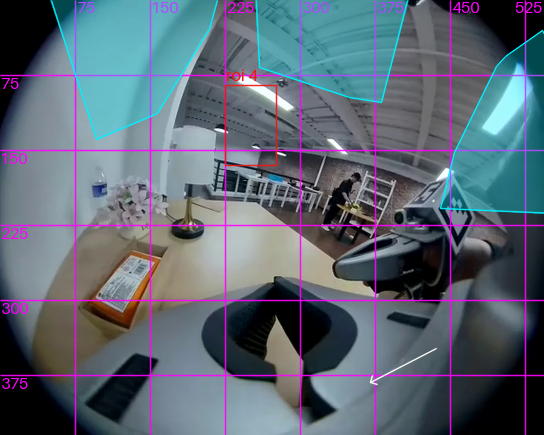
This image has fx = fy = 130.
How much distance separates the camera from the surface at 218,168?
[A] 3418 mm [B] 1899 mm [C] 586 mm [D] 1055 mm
A
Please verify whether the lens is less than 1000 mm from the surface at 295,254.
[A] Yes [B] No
A
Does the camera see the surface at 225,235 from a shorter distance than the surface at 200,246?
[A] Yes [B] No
B
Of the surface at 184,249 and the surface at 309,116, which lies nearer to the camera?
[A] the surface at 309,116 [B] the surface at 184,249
B
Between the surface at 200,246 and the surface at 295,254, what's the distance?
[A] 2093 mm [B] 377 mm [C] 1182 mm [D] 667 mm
B
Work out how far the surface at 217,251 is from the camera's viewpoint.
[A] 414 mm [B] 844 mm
A
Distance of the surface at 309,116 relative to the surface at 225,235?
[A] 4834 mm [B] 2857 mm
A
